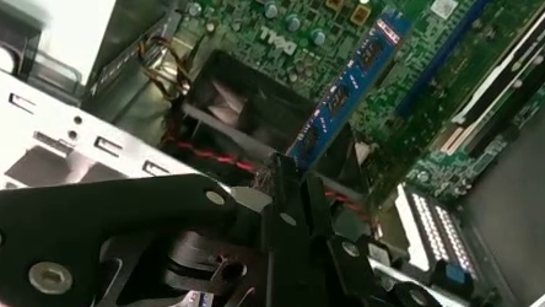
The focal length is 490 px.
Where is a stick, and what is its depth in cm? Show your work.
Position in the image: (355, 79)
Edge pixels: (296, 162), (401, 15)
Apparent size = sqrt((401 - 296)^2 + (162 - 15)^2) = 181 px
Actual size: about 5.5 cm
Depth = focal length * actual size / apparent size = 490 * 5.5 / 181 = 14.9 cm
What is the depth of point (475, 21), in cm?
28.6
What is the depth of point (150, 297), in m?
0.11
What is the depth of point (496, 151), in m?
0.35
